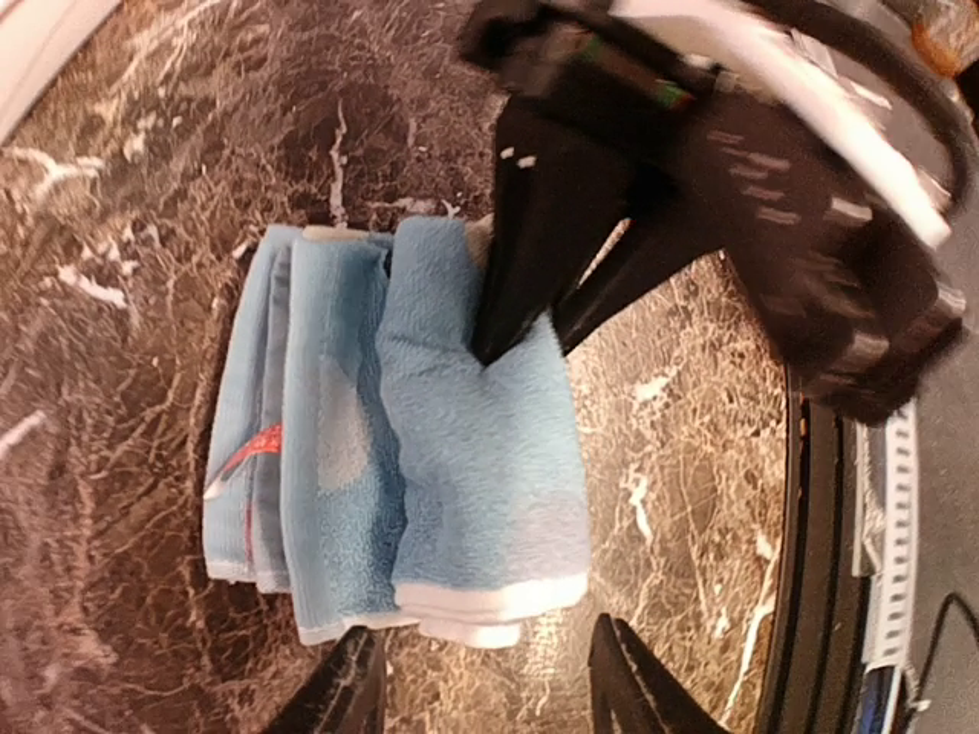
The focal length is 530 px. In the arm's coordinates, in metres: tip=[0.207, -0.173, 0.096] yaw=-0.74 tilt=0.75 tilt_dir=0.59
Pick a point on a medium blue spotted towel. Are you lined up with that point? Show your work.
Medium blue spotted towel: at (395, 480)
Spot straight below the gripper: (461, 621)
Offset right in the image ≈ -0.015 m
Offset up in the image ≈ 0.038 m
Image right, in the arm's axes = (cos(yaw), sin(yaw)) = (cos(-0.74), sin(-0.74)) = (0.738, -0.674)
Image up, in the arm's axes = (-sin(yaw), cos(yaw)) = (0.674, 0.738)
Move = offset right * image right + offset up * image up = -0.015 * (0.738, -0.674) + 0.038 * (0.674, 0.738) = (0.015, 0.038) m
New position = tip + move = (0.207, -0.173) + (0.015, 0.038) = (0.222, -0.135) m
Distance to move = sqrt(0.015^2 + 0.038^2) = 0.041 m
Lined up (within 0.02 m)? 0.041 >= 0.02, so no
